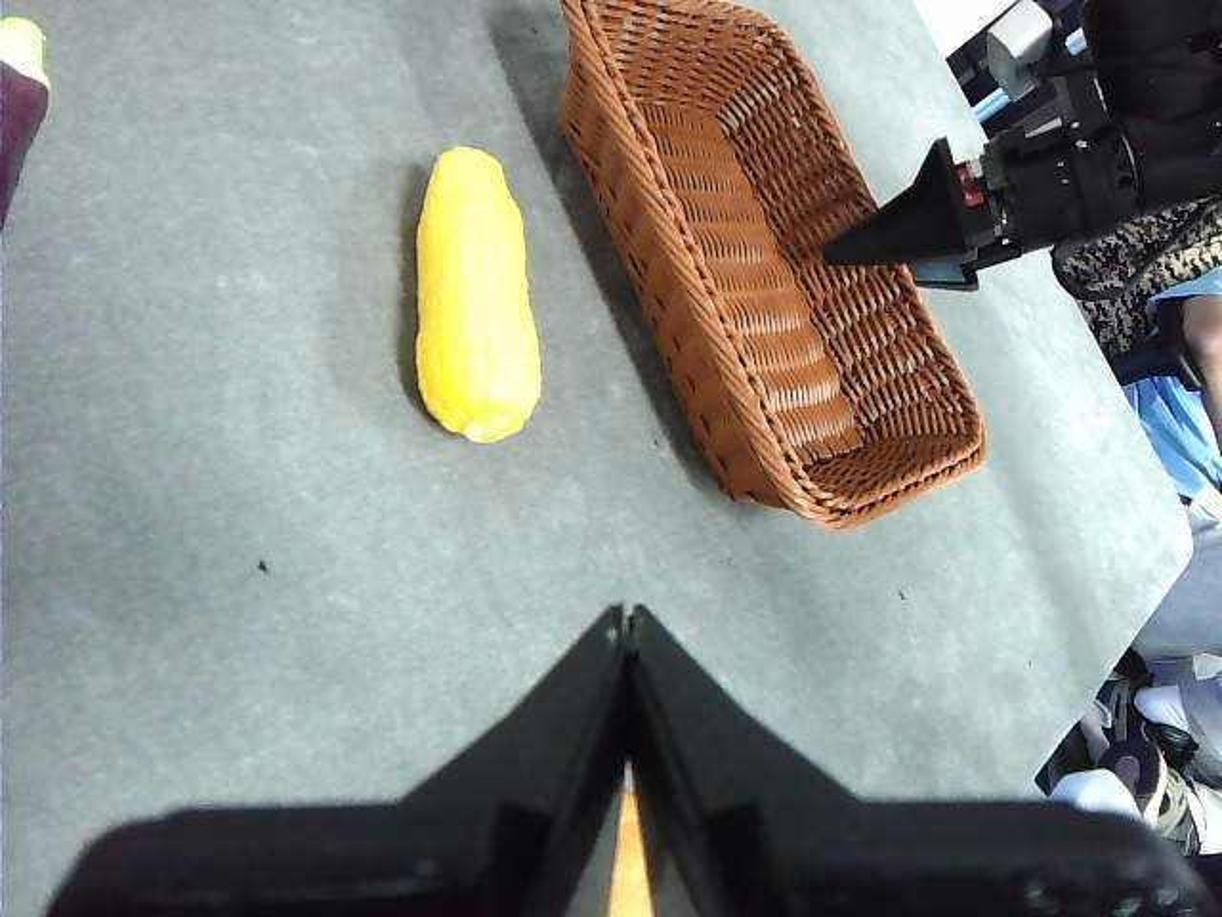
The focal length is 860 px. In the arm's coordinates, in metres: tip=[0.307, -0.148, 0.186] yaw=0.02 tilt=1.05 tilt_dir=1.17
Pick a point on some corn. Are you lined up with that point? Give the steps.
Corn: at (476, 291)
Spot straight below the gripper: (278, 811)
Gap right in the picture ≈ 0.023 m
Gap up in the picture ≈ 0.180 m
Picture right, in the arm's axes = (cos(yaw), sin(yaw)) = (cos(0.02), sin(0.02)) = (1.000, 0.020)
Picture up, in the arm's axes = (-sin(yaw), cos(yaw)) = (-0.020, 1.000)
Move = gap right × picture right + gap up × picture up = 0.023 × (1.000, 0.020) + 0.180 × (-0.020, 1.000) = (0.019, 0.180) m
New position = tip + move = (0.307, -0.148) + (0.019, 0.180) = (0.326, 0.032) m
Distance to move = √(0.019² + 0.180²) = 0.181 m
Lined up (within 0.02 m)? 0.181 ≥ 0.02, so no
